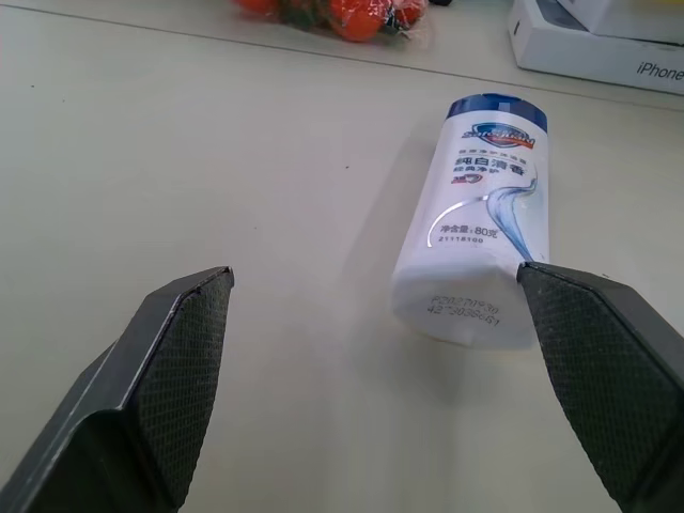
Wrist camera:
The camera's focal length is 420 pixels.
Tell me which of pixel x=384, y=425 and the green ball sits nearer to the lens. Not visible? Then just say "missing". missing
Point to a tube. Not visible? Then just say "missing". x=476, y=214
